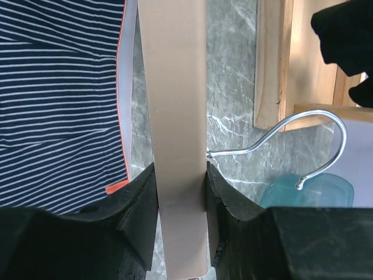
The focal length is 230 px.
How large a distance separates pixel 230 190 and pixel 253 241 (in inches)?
1.88

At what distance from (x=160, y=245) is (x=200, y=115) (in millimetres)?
303

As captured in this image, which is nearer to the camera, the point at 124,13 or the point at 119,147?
the point at 124,13

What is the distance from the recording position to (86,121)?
25.6 centimetres

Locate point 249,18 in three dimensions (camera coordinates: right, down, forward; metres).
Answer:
(0.088, -0.180, 0.341)

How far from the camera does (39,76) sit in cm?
22.7

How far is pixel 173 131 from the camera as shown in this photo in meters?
0.111

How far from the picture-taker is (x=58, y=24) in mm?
226

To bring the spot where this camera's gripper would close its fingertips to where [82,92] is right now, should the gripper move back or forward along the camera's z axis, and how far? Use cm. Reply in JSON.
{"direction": "forward", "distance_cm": 9.9}

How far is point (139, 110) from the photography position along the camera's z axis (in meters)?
0.290

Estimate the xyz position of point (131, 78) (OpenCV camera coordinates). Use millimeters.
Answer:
(-72, -73, 276)

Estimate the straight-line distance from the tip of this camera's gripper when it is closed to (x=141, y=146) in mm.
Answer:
165

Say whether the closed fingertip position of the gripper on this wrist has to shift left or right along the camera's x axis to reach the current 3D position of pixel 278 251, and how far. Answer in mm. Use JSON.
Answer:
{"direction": "right", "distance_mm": 19}

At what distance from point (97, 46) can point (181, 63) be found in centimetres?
18.9

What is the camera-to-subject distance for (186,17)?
0.302 feet

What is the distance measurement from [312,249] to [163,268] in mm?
393

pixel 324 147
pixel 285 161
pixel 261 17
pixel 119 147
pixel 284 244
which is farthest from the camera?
pixel 324 147

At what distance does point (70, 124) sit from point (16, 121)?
0.049m

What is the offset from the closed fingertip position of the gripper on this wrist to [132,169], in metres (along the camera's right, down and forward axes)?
(-0.072, 0.023, 0.155)

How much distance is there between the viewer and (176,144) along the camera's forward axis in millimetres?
114

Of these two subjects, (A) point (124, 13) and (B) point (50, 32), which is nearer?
(B) point (50, 32)

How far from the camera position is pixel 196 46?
9.7 cm

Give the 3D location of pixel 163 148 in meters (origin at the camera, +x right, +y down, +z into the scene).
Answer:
(-0.014, 0.005, 0.114)

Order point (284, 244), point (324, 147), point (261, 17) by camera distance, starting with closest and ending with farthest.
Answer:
1. point (284, 244)
2. point (261, 17)
3. point (324, 147)

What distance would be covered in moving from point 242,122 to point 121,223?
1.082 ft

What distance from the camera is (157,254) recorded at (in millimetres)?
352

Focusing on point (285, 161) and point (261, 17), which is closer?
point (261, 17)
